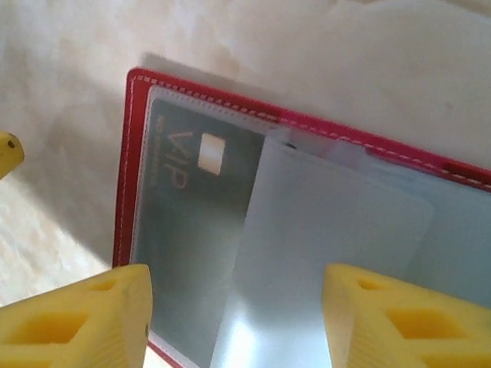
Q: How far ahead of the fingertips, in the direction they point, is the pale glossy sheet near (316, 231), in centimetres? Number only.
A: 0.7
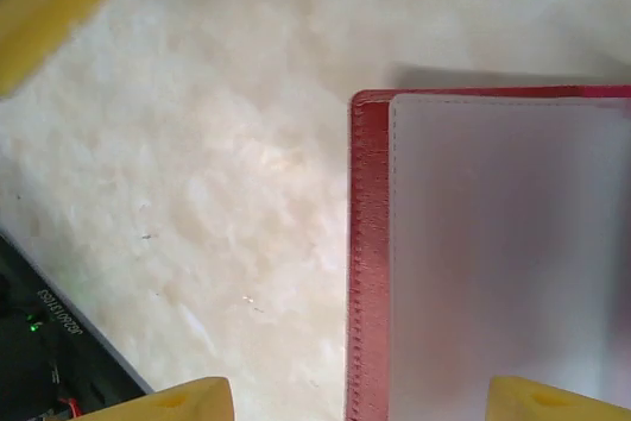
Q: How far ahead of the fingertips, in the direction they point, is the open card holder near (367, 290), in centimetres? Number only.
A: 5.6
